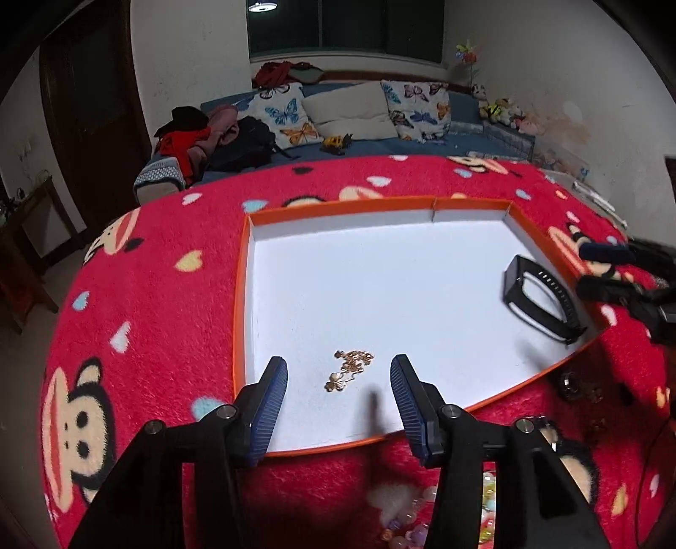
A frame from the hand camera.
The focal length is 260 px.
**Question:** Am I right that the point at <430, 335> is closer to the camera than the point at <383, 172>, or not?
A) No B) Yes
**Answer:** B

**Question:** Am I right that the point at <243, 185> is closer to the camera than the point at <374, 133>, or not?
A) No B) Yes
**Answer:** B

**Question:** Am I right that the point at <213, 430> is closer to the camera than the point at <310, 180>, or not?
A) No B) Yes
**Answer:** B

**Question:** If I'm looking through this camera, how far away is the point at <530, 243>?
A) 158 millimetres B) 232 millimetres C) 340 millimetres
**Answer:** B

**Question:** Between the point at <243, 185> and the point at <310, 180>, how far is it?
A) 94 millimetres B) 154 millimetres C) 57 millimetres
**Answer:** A

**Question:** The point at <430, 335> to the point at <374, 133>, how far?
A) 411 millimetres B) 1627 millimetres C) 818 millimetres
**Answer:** B

